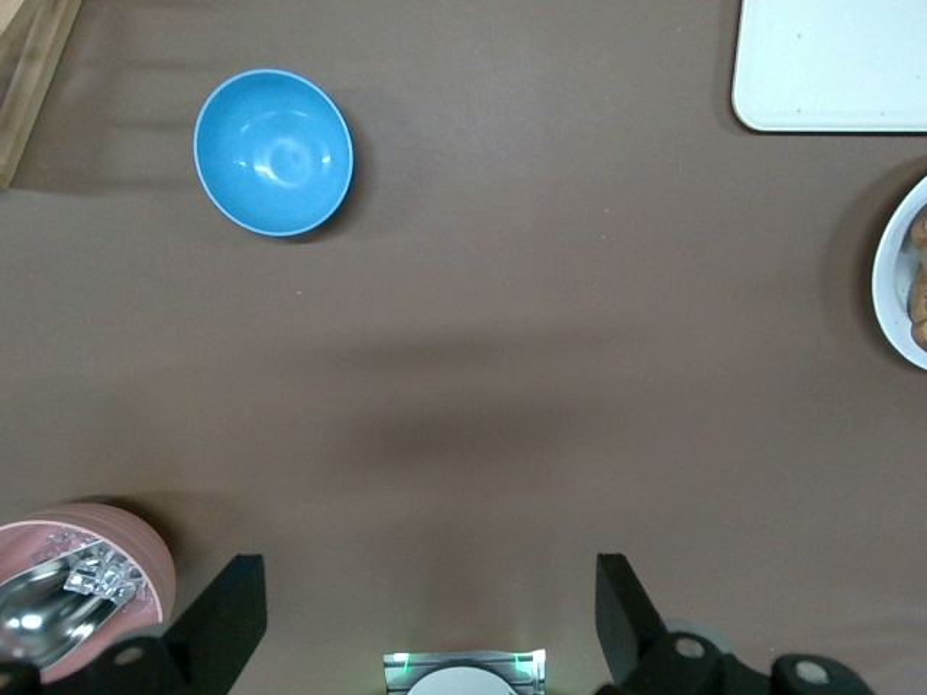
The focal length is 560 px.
The blue bowl seen at <271, 138> has a width of 13 centimetres.
The blue bowl seen at <271, 138> is at a depth of 50 centimetres.
The estimated depth of the pink bowl seen at <23, 539> from the camera is 57 centimetres.
